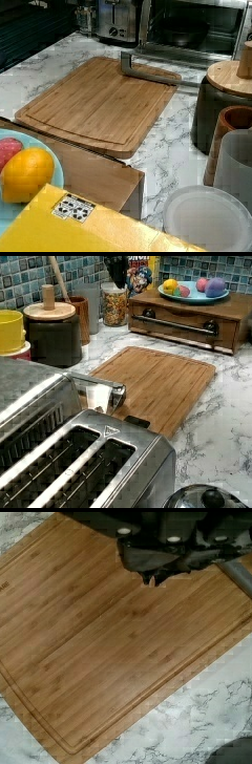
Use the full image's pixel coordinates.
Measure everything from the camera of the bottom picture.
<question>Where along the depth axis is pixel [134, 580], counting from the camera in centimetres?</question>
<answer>43.4 cm</answer>
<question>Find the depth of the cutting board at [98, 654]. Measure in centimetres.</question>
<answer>42.3 cm</answer>
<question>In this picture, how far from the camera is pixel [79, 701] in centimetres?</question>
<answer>41.8 cm</answer>
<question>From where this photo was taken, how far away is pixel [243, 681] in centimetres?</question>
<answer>42.4 cm</answer>
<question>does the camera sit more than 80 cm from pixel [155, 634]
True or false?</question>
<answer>false</answer>
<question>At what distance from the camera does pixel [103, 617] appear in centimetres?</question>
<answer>42.9 cm</answer>
